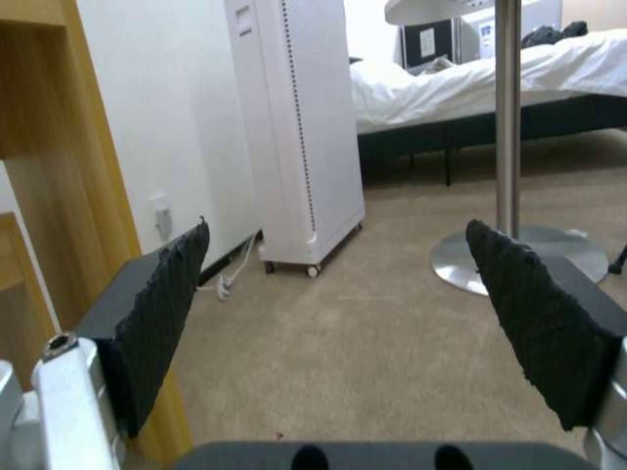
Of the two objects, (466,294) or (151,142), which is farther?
(151,142)

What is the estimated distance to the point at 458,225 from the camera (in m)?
1.39

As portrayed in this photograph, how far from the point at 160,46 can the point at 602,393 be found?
1597 mm

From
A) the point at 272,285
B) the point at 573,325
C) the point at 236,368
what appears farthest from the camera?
the point at 272,285

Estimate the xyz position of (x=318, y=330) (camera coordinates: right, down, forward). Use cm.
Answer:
(1.1, 21.8, 95.0)

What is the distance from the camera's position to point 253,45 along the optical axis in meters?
1.13

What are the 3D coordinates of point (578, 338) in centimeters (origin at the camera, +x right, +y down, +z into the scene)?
(6.5, 1.9, 7.7)

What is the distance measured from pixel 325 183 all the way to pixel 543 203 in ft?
3.17

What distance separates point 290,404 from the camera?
733mm

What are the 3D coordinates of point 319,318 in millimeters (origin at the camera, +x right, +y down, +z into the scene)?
(14, 202, 1004)

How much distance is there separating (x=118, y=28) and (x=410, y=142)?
1591 mm

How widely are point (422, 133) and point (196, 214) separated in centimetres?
137.4

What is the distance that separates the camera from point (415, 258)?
1215 mm

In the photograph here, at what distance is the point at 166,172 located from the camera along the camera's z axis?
4.525ft

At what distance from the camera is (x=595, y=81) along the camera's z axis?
1.43 m

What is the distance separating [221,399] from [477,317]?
2.271ft

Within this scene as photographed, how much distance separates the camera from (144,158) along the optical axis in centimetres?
129.0

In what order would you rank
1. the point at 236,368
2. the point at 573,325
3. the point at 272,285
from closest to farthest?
1. the point at 573,325
2. the point at 236,368
3. the point at 272,285

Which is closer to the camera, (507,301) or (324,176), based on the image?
(507,301)

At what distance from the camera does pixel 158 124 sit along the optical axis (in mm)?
1341

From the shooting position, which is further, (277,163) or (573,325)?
(277,163)

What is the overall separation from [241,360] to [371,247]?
0.69m

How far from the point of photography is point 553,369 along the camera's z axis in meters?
0.08
